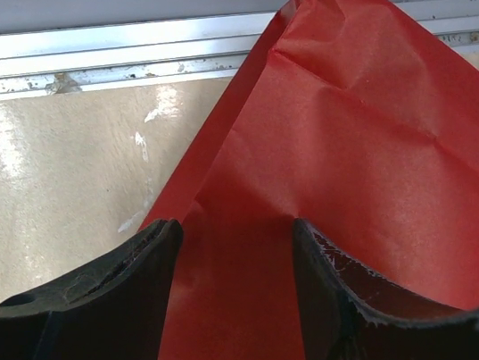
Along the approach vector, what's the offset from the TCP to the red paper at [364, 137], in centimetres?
~4.0 cm
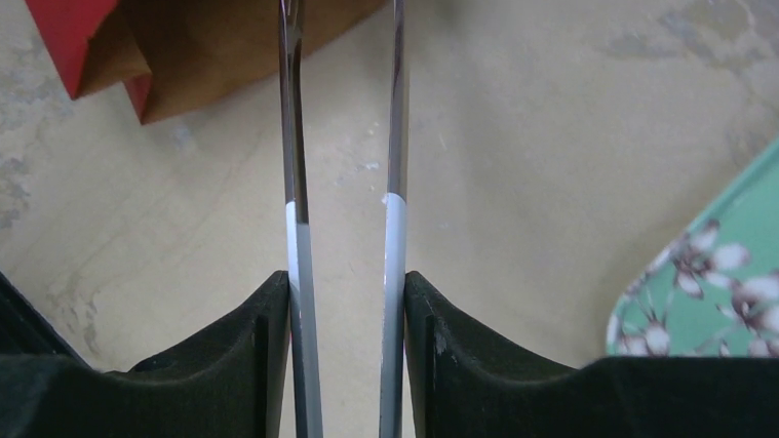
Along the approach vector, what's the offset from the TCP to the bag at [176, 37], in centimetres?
~19.6 cm
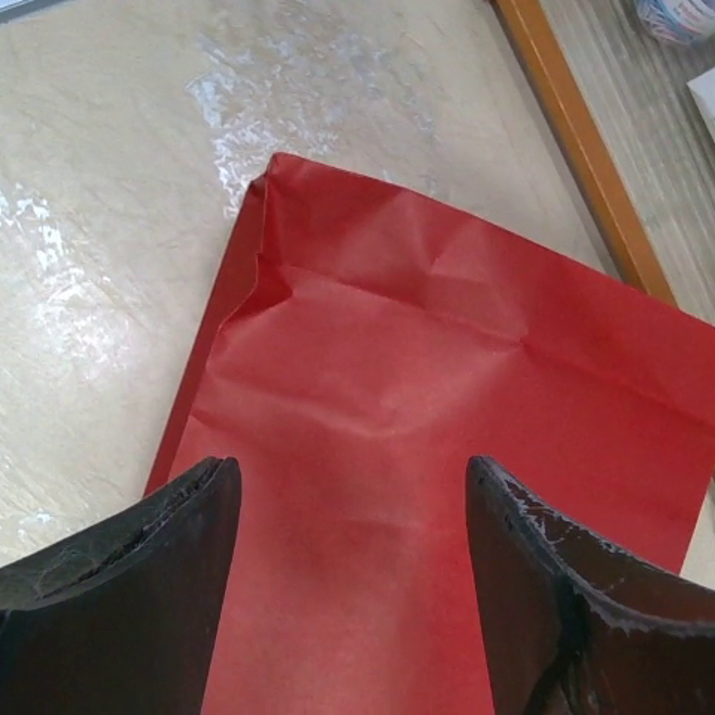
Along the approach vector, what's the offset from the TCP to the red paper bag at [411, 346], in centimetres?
~8.5 cm
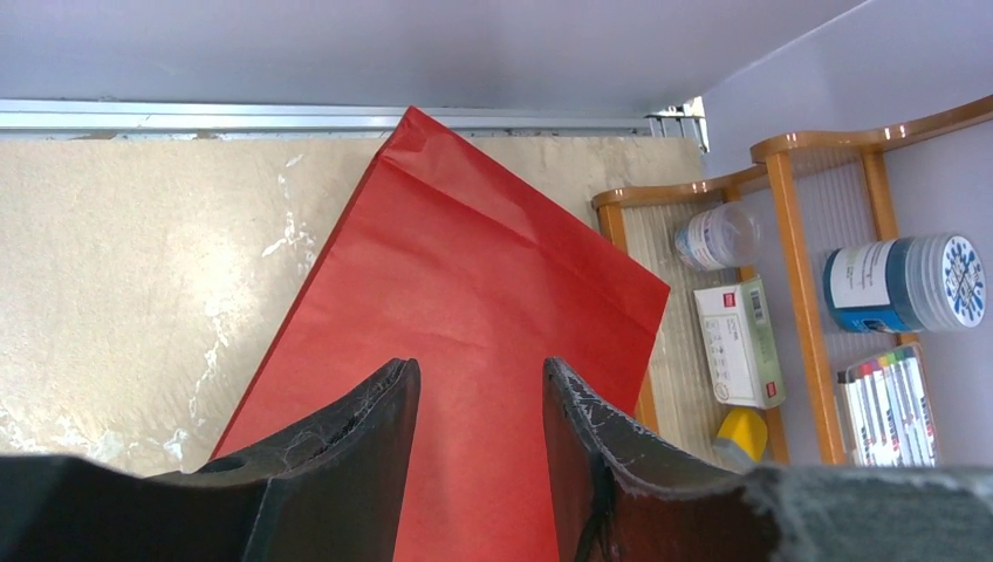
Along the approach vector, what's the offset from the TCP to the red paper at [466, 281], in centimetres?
~12.5 cm
